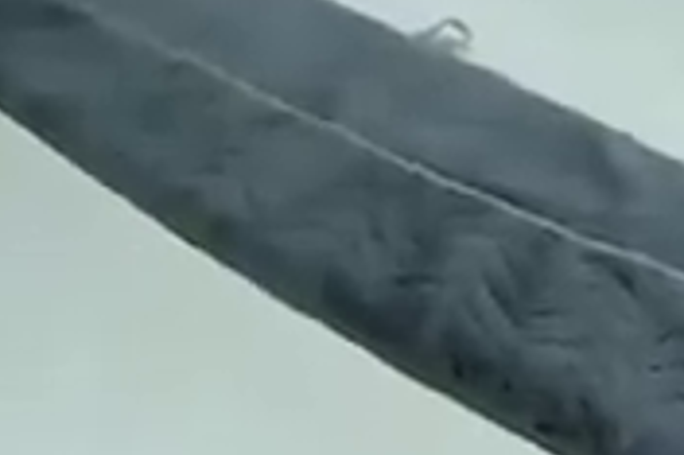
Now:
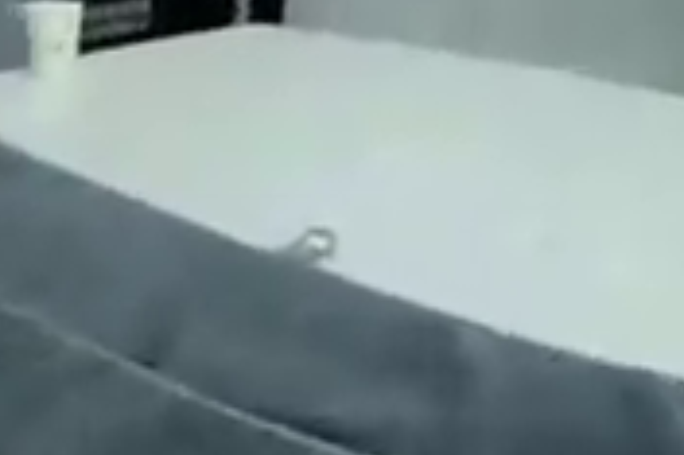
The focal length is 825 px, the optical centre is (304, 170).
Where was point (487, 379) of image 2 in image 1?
[638, 180]
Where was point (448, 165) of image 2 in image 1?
out of view
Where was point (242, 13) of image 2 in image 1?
out of view
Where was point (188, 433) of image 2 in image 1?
[382, 185]
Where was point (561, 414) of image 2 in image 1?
out of view
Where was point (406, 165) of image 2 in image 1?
out of view
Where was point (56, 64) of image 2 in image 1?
out of view
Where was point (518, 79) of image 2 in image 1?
out of view
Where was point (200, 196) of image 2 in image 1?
out of view
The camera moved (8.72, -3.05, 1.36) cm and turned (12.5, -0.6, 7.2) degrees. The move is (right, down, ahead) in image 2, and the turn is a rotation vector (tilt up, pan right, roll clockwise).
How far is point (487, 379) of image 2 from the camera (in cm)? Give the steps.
In image 1: (638, 180)
Lens distortion: too large to triangulate
Depth by eye ≈ 36.3 cm
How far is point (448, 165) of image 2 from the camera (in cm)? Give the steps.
In image 1: out of view, so can't triangulate
Depth by eye ≈ 67.4 cm
